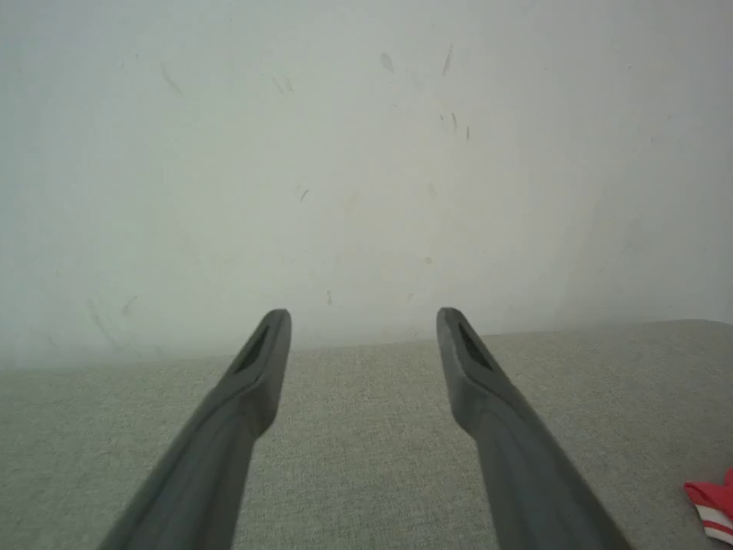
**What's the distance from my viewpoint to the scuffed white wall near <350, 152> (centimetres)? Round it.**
Around 40cm

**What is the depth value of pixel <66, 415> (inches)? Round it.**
Around 11in

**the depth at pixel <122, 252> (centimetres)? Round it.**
Around 41cm

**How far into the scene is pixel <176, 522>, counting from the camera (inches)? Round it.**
Around 2in

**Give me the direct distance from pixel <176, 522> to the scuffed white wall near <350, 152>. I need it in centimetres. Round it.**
Around 39cm

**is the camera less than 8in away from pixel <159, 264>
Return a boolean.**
False

